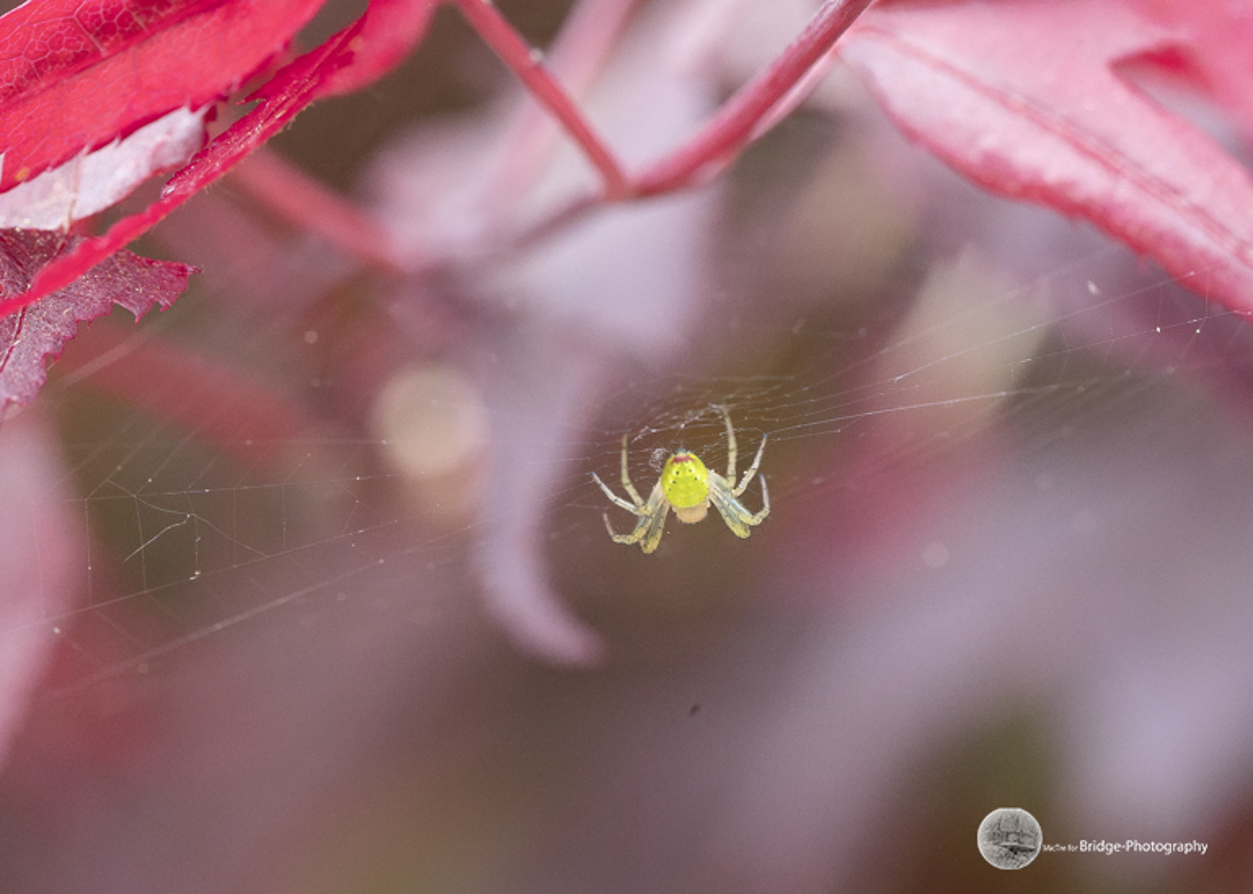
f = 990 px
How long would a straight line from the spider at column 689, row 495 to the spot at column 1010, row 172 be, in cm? 3.7
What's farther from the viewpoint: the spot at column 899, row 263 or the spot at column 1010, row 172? spot at column 899, row 263
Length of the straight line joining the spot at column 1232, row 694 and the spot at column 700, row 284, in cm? 4.8
